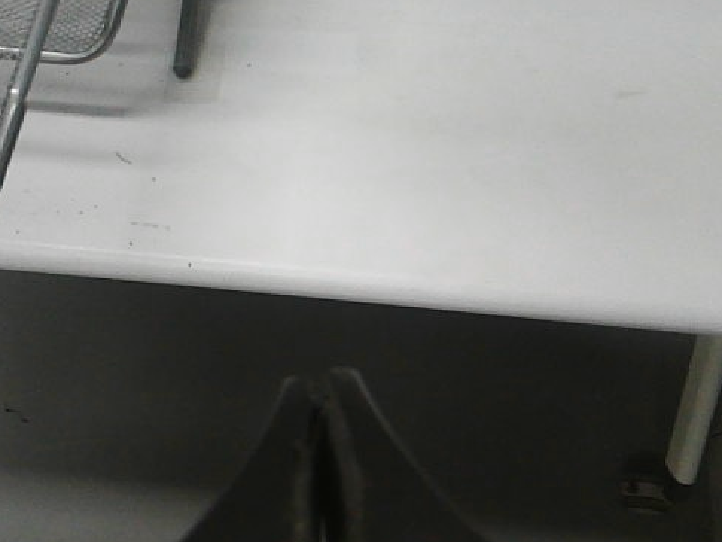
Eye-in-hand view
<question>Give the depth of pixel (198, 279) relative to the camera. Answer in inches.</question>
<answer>About 14.2 inches from the camera.</answer>
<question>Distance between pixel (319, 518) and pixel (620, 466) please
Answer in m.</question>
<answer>Looks like 1.046 meters.</answer>
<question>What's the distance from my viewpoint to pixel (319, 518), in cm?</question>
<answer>Approximately 8.5 centimeters.</answer>
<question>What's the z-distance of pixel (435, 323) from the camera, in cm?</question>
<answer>Maybe 100.2 centimeters.</answer>
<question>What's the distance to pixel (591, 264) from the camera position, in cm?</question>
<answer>36.7 centimeters or so.</answer>
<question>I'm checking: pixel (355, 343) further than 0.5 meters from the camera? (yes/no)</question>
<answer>yes</answer>
